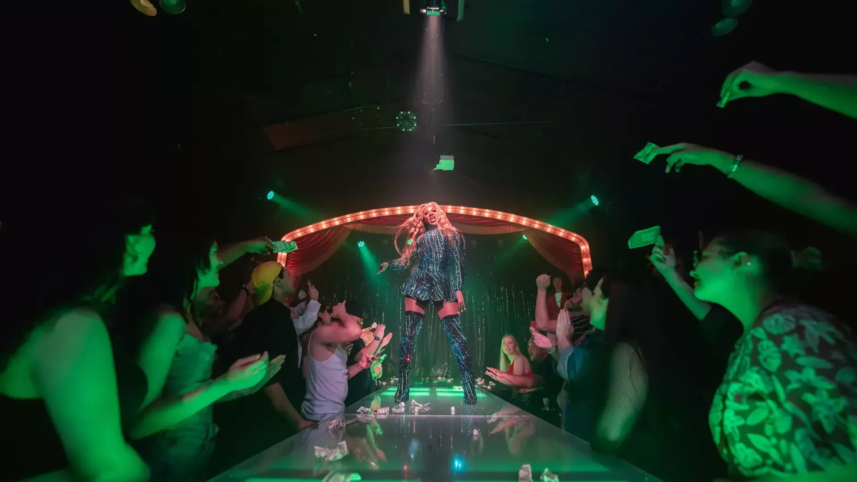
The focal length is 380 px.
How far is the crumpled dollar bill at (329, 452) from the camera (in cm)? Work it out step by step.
Edges: (314, 455), (348, 449)
Actual size ≈ 16.0 cm
Apparent size = √((348 - 314)² + (455 - 449)²) = 35 px
Distance from the camera = focal length × actual size / apparent size = 380 × 16.0 / 35 = 173.7 cm
